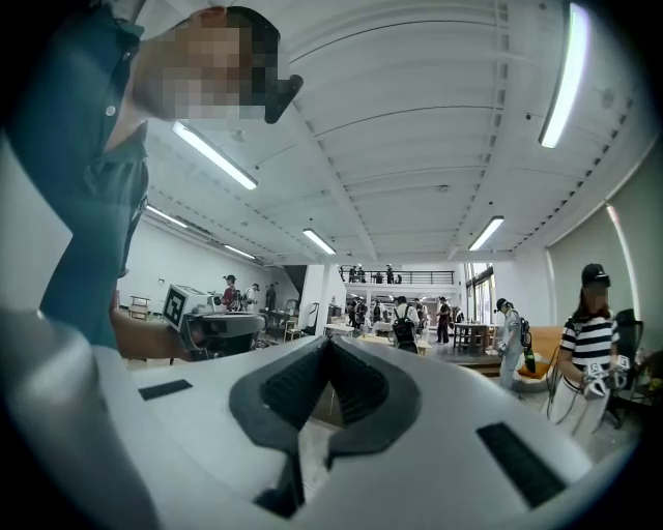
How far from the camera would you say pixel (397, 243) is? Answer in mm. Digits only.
3483
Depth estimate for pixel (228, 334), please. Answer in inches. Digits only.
8.5
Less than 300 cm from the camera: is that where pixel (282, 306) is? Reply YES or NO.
NO
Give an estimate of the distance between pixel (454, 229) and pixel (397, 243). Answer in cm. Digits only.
128.4
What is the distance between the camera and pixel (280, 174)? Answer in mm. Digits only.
1887
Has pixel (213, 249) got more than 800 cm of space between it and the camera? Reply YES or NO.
NO
